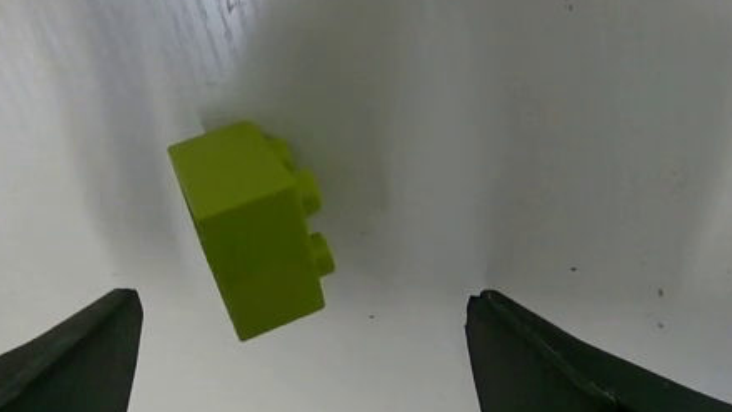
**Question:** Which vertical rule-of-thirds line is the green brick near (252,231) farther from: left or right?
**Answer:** right

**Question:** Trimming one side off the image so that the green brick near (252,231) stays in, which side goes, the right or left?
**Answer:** right

